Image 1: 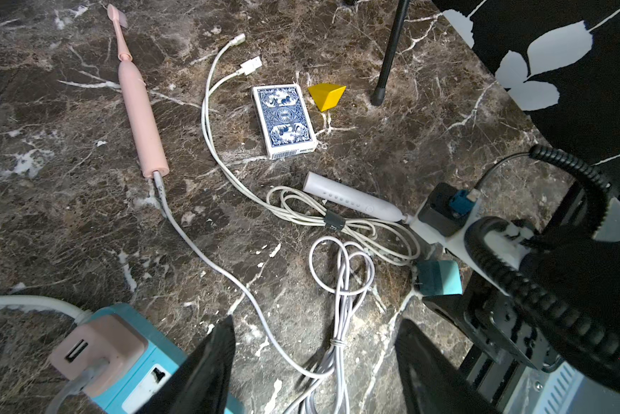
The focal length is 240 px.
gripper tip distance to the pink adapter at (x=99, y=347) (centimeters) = 15.9
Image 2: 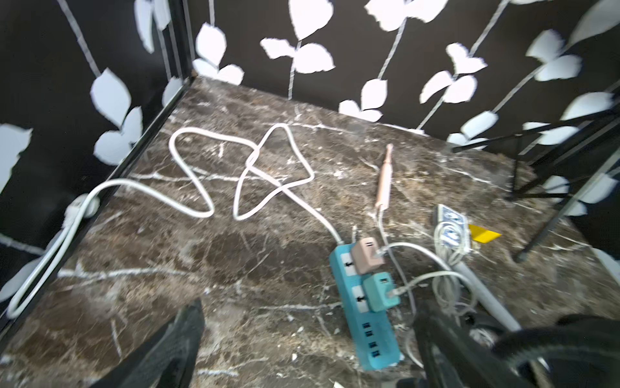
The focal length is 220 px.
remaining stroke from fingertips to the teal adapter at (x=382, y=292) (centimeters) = 13.7
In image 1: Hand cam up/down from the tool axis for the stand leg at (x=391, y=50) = up
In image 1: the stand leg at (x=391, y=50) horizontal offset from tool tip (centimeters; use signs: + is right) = +11.2
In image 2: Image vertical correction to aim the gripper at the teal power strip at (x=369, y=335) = down
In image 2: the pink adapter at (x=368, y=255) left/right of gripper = right
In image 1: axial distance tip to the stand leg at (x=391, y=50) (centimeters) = 31.7
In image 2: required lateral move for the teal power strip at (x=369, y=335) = right
